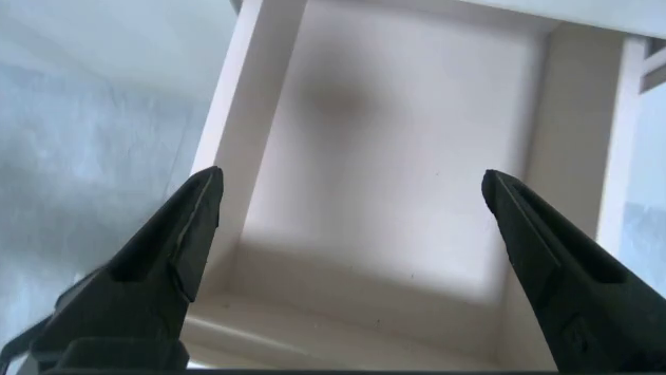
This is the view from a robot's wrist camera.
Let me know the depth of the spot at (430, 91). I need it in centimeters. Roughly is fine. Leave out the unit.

43

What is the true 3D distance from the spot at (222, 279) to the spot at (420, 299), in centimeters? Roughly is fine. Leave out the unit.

24

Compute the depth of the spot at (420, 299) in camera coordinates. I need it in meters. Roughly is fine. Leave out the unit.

0.41

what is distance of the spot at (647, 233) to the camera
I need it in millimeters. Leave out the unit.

750

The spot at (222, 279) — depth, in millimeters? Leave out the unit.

398

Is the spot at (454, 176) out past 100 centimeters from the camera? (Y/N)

N.

